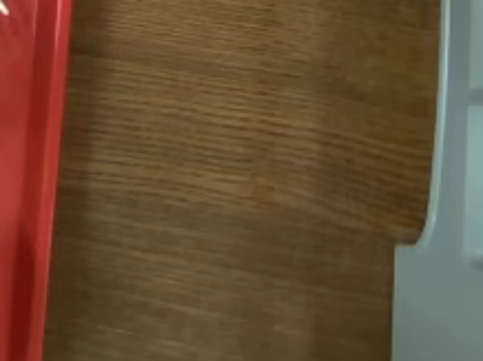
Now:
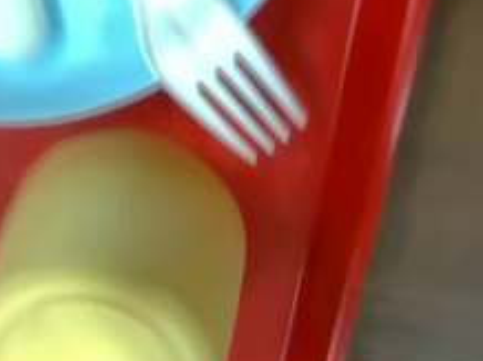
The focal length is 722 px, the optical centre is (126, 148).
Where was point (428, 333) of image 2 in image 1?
[132, 193]
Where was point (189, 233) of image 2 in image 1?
out of view
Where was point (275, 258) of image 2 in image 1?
[2, 135]
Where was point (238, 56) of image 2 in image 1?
out of view
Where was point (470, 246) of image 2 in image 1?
[154, 115]
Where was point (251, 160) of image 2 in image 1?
out of view
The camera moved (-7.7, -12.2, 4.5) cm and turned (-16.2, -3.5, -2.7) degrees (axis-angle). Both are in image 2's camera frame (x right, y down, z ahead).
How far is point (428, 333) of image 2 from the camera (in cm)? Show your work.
Same point in image 1: (132, 193)
Lens distortion: small
Without the rotation = (132, 193) rotated by (16.2, 3.5, 2.7) degrees = (180, -13)
Parallax in y = -13 - 333 = -346 px
Pixels from centre = -13 - 148 = -161 px
Depth = (focal length · move down - pixels from centre · move ahead) / parallax = (722 · (-12.2) - (-161) · 4.5) / (-346) = (-8808.4 - (-724.5)) / (-346) = -8083.9 / (-346) = 23.4 cm
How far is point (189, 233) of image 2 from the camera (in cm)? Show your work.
Same point in image 1: out of view, so can't triangulate
Depth by eye ≈ 17.4 cm
